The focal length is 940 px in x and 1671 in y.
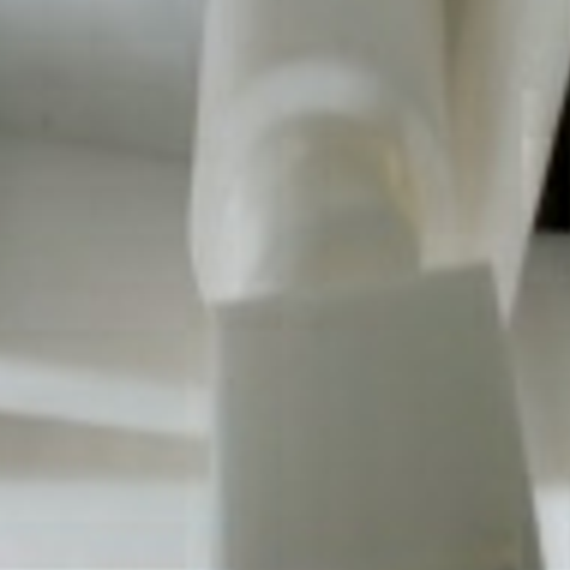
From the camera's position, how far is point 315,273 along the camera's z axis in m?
0.108

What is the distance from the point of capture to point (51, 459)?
0.146 meters

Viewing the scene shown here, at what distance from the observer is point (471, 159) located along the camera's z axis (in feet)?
0.417

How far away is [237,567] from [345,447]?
0.013 metres

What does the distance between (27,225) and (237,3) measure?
0.042m

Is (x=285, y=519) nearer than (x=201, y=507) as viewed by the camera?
Yes

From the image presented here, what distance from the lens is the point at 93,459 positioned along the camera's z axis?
0.479 ft

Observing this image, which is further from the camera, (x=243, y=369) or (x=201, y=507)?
(x=201, y=507)

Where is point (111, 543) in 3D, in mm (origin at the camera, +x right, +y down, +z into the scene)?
(-28, 23, 151)

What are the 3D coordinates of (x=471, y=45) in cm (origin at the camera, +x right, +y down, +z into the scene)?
(2.5, -1.8, 12.9)

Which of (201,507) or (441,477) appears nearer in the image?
(441,477)

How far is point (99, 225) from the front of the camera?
0.144 metres

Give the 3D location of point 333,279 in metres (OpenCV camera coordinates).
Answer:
(0.005, 0.000, 0.106)

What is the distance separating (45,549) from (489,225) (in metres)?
0.077

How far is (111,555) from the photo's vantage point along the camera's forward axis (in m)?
0.153

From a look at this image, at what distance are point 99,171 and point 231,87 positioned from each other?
38 millimetres

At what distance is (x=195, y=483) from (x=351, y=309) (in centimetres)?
5.1

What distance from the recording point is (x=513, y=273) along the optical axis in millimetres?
124

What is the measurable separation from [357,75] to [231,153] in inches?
0.64

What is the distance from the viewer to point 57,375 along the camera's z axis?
134 mm

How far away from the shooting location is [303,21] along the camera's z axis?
0.114 m
